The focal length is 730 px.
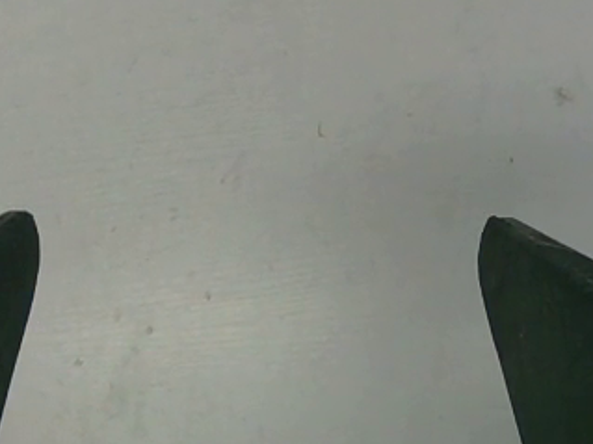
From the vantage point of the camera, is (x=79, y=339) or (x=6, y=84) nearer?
(x=79, y=339)

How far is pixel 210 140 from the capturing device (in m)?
0.444

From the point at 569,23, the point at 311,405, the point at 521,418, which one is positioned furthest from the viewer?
the point at 569,23

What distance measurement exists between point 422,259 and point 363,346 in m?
0.059

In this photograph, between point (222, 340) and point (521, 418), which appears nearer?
point (521, 418)

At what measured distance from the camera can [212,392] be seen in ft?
1.342

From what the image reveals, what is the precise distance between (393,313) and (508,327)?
0.909 ft

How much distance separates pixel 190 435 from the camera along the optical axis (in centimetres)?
40.4

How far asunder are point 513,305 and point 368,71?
33.1cm

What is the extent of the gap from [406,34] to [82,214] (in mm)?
228

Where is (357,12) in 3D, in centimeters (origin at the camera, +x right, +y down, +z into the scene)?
(3.9, -13.4, 45.7)

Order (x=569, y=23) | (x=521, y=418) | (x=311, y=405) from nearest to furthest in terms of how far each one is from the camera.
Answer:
(x=521, y=418) < (x=311, y=405) < (x=569, y=23)

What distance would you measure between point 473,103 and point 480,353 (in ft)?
0.476

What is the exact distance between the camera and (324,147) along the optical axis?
43.7 cm

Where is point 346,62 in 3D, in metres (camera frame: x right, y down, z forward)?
(0.031, -0.100, 0.450)

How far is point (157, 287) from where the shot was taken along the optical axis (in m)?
0.425

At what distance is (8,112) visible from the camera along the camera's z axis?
1.509ft

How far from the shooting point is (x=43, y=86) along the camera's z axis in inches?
18.21

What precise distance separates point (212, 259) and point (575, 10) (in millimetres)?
269

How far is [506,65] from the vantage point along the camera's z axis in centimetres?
44.0

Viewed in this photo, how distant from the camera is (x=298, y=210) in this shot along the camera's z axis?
429 millimetres

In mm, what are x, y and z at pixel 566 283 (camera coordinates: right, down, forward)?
(40, 9, 111)
